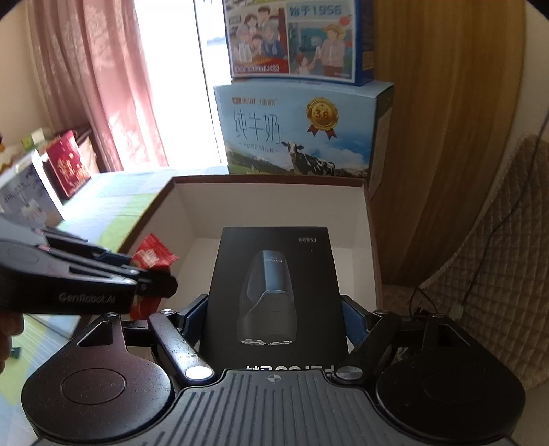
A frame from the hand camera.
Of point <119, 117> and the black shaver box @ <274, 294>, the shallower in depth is the black shaver box @ <274, 294>.
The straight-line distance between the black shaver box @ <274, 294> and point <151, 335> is 6.5 centimeters.
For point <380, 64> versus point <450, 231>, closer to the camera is point <380, 64>.
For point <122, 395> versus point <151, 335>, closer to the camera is point <122, 395>.
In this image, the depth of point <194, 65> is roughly 121.4 centimeters.
